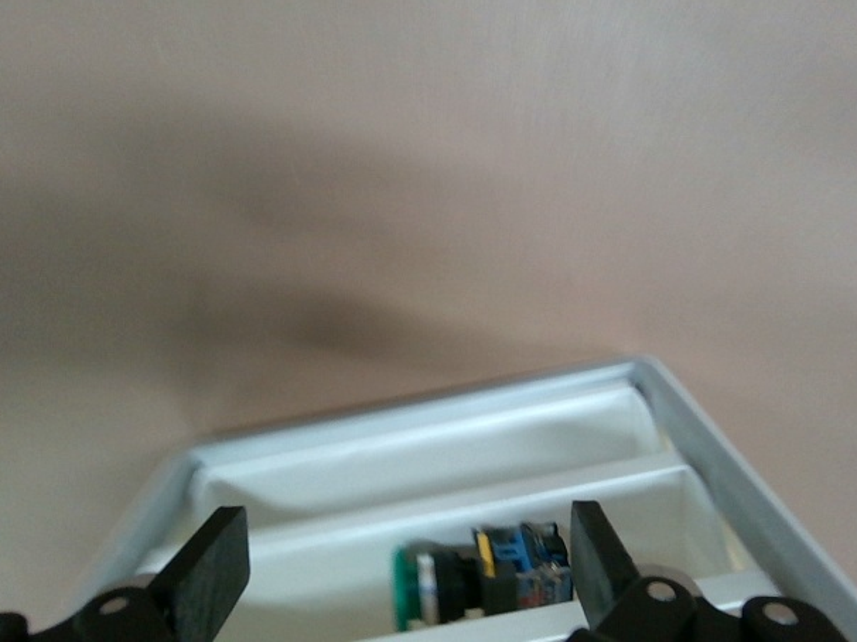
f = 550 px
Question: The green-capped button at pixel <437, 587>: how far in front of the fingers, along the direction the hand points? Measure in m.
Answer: 0.055 meters.

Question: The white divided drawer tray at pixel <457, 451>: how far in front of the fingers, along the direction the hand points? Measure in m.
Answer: 0.140 meters.

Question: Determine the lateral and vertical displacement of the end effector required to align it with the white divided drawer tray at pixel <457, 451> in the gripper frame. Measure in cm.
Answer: Move the gripper 1.6 centimeters right and 3.0 centimeters down.

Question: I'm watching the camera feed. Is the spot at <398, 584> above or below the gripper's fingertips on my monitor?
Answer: In the frame, the spot at <398, 584> is below the gripper's fingertips.

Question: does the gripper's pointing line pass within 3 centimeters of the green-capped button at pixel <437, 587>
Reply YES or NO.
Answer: NO

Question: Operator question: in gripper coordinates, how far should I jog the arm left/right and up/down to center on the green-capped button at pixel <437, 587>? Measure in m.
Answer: To center the green-capped button at pixel <437, 587> on the tool axis, the gripper moves 0.006 meters right and 0.057 meters down.

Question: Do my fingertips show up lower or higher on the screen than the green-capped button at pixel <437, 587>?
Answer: In the image, the fingertips appear higher than the green-capped button at pixel <437, 587>.

